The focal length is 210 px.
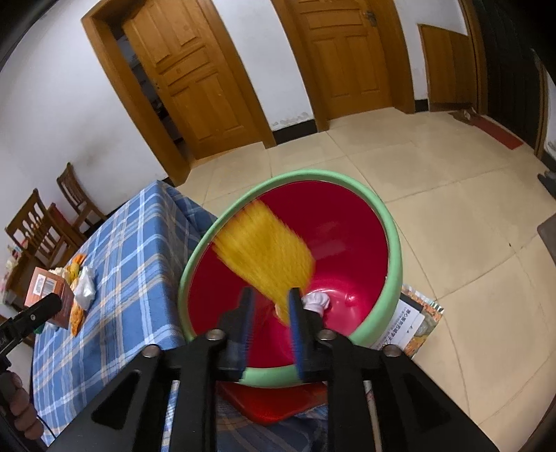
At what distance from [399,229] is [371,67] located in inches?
63.49

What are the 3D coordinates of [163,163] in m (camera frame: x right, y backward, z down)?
(-0.969, -1.643, -0.653)

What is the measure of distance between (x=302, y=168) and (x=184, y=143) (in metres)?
1.518

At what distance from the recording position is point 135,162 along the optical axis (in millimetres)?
1570

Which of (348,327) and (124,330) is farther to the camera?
(348,327)

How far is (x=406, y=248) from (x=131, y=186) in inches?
88.28

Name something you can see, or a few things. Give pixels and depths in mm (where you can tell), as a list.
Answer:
- printed bag [413, 323]: 307 mm
- white crumpled tissue [316, 301]: 387 mm
- yellow foam net [264, 247]

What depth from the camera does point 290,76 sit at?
4.026 ft

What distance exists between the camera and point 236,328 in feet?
0.284

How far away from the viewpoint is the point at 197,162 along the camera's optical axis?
2.037 m

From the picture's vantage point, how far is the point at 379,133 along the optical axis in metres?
1.299

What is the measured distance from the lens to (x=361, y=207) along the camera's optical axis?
0.222 metres

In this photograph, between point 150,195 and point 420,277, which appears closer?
point 150,195

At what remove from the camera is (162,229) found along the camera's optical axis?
0.283 meters

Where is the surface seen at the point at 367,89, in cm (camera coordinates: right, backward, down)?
(85.3, -147.0, -134.7)

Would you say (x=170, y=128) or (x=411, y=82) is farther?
(x=170, y=128)

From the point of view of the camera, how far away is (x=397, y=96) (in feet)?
4.647

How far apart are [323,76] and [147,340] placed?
6.481 ft
